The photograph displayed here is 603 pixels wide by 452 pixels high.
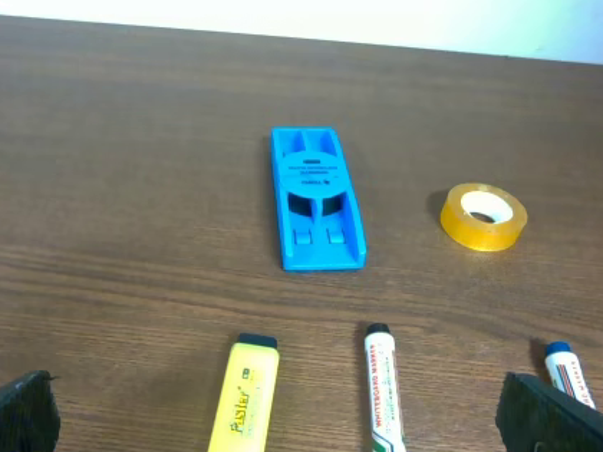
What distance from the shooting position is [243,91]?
18.77 inches

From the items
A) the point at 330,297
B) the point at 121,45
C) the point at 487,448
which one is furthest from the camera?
the point at 121,45

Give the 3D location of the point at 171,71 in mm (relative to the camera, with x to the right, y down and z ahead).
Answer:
(-141, -168, 497)

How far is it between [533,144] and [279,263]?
0.940ft

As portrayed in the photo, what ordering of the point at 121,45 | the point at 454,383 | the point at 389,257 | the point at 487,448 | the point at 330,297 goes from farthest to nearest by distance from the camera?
the point at 121,45, the point at 389,257, the point at 330,297, the point at 454,383, the point at 487,448

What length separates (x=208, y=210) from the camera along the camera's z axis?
0.341m

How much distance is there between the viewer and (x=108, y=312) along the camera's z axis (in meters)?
0.270

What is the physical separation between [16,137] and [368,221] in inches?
12.10

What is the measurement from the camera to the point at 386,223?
348 mm

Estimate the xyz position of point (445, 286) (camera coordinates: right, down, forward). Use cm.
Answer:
(9.4, 3.9, 30.8)

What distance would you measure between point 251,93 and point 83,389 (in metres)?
0.329

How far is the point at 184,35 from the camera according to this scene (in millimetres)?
569

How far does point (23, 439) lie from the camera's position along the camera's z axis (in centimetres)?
8.1

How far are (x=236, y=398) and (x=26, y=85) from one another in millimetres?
403

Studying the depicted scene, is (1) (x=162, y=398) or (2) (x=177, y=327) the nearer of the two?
(1) (x=162, y=398)

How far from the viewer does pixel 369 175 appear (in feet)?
1.274

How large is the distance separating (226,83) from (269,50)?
0.098 metres

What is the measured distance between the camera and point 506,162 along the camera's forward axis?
41.8 cm

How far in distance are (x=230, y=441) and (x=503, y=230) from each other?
227 millimetres

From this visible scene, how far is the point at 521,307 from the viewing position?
0.986 ft

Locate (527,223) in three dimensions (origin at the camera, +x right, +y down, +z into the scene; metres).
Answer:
(0.172, -0.002, 0.361)

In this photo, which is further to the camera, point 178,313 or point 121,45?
point 121,45
